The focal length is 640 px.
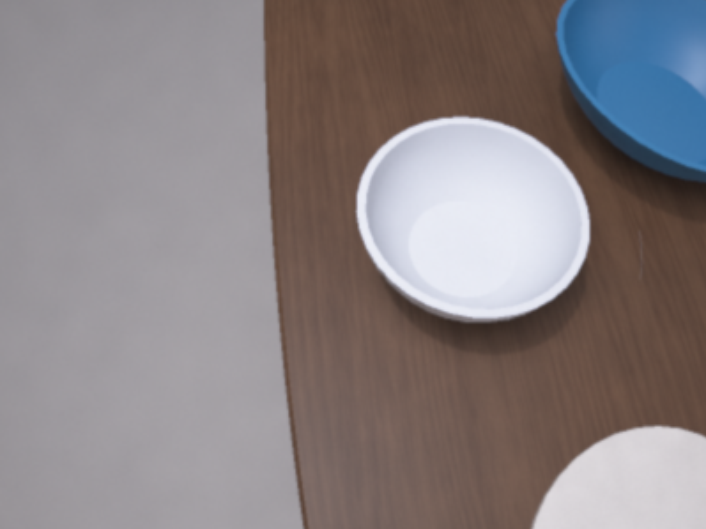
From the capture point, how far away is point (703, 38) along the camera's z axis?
0.294 meters

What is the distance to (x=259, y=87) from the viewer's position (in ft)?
3.835

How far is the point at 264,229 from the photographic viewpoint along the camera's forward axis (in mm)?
1026

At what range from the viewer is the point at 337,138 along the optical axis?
0.918 feet

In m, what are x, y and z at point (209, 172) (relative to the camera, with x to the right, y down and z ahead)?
(-0.247, -0.157, 1.077)

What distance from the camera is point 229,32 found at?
4.073 feet

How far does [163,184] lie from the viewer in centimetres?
106.6

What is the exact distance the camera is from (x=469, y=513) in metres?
0.206

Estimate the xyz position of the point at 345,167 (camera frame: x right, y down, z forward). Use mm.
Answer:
(-3, -41, 273)

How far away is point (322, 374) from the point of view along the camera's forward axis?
9.06 inches

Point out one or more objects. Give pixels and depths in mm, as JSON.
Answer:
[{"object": "bowl", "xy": [473, 220], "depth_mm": 256}]
